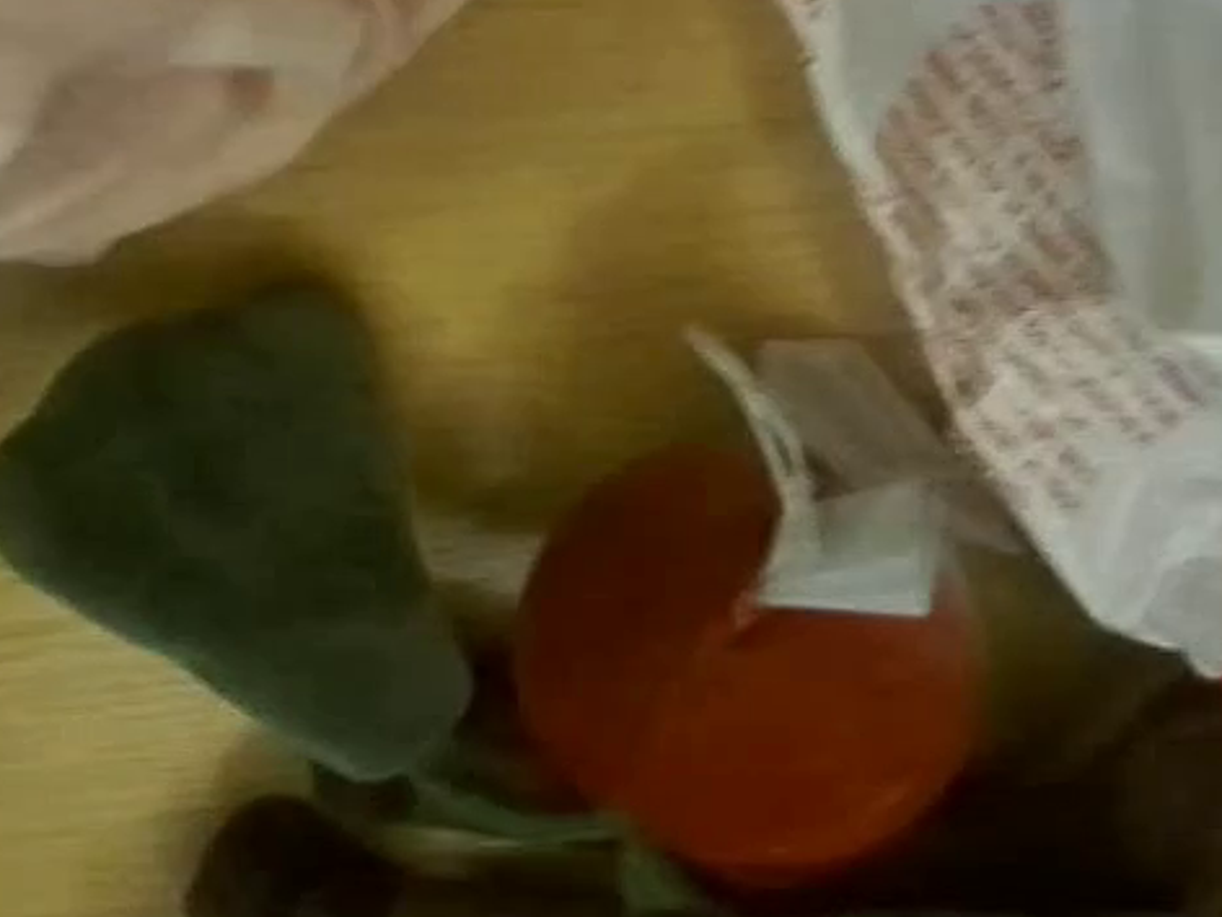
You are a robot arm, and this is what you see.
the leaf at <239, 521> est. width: 52 millimeters
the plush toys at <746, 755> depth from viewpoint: 285 millimeters
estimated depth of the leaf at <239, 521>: 280 millimeters
